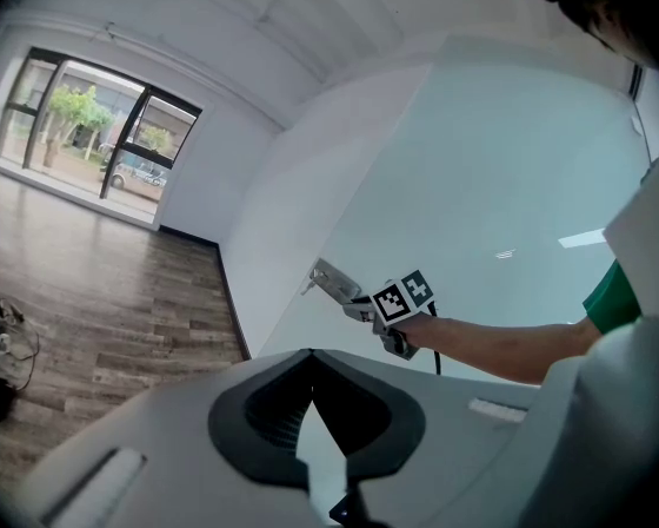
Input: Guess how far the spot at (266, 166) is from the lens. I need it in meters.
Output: approximately 1.995 meters
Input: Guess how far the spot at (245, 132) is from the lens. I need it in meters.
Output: approximately 1.879 meters
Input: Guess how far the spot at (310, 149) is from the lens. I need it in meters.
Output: approximately 1.415 meters
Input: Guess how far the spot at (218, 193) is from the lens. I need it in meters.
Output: approximately 2.065 meters
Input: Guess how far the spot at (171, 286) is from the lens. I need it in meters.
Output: approximately 1.250 meters
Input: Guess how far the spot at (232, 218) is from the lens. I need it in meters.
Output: approximately 2.316 meters
